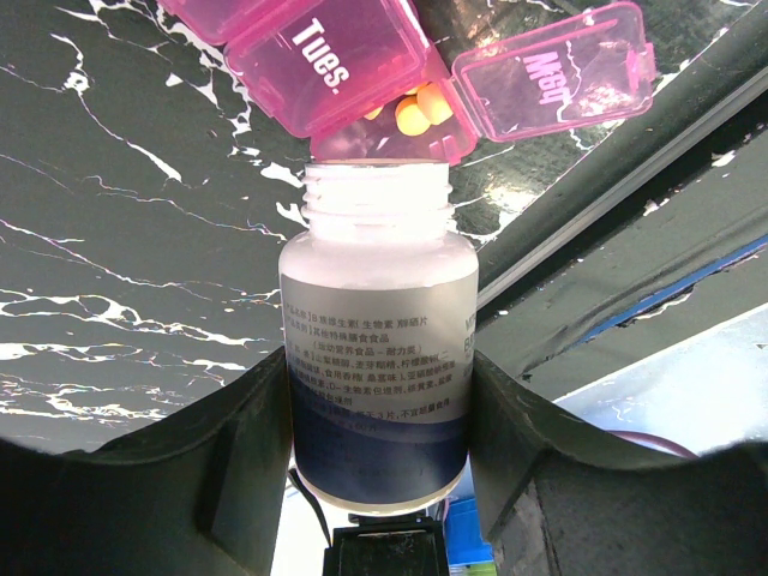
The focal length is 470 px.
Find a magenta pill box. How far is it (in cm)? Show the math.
Position in the image: (318, 63)
Edges: (242, 80), (651, 84)
Span in the image = sqrt((651 - 242)^2 + (84 - 80)^2) = 409 px
Actual span: about 8.7 cm
Distance = focal length * actual span / span in the image = 470 * 8.7 / 409 = 10.0 cm
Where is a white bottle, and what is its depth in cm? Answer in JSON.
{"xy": [379, 282], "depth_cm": 9.7}
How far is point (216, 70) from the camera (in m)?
0.124
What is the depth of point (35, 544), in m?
0.040
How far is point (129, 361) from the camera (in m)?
0.265
